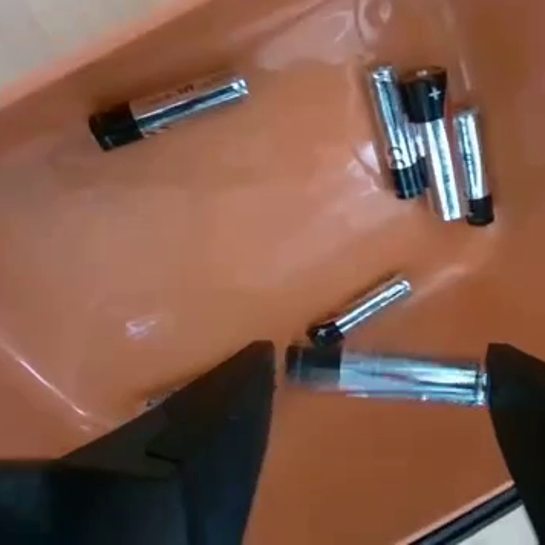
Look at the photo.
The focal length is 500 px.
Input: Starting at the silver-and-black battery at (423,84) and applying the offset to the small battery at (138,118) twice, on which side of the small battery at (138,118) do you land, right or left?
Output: Left.
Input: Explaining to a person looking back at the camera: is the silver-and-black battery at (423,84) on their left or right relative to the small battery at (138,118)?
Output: Left.
